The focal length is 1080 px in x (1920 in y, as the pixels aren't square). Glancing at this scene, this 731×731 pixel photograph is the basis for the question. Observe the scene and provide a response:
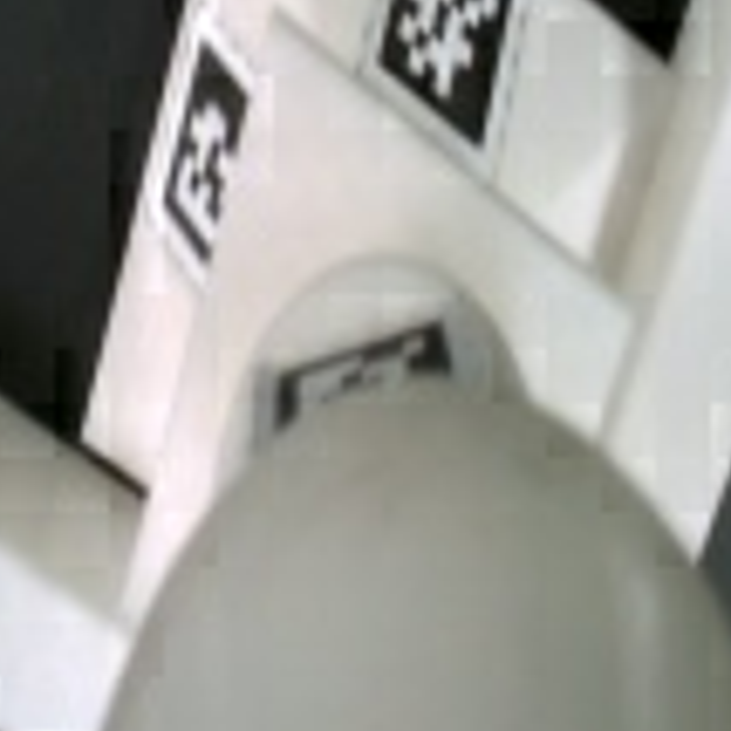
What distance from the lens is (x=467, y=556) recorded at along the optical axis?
0.08 metres

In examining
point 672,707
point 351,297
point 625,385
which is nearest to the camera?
point 672,707

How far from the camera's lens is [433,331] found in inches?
5.08

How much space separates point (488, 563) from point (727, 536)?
6.32 inches

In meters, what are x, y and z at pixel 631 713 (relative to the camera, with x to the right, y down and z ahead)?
(0.019, 0.014, 0.078)

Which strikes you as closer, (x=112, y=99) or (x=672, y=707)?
(x=672, y=707)

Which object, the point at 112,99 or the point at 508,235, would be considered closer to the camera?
the point at 508,235

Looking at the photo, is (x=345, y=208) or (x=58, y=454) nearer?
(x=345, y=208)

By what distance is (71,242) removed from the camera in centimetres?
21.3

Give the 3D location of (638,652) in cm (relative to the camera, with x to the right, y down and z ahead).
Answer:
(2.0, 1.2, 8.0)

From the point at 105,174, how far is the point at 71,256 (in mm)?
12

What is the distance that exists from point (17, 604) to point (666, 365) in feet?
0.38

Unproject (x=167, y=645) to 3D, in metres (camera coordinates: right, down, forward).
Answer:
(-0.015, 0.012, 0.085)

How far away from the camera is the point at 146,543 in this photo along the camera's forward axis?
156mm

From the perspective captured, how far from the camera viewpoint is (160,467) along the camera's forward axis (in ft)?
0.51

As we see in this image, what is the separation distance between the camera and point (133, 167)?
0.21 metres

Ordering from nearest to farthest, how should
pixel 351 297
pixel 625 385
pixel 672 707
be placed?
pixel 672 707, pixel 351 297, pixel 625 385

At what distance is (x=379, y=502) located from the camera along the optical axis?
83 millimetres

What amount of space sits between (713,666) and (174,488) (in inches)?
3.52

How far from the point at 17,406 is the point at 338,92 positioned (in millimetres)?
102

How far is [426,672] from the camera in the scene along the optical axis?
7.7 cm

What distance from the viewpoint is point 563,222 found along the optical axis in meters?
0.19

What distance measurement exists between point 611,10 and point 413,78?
1.74 inches
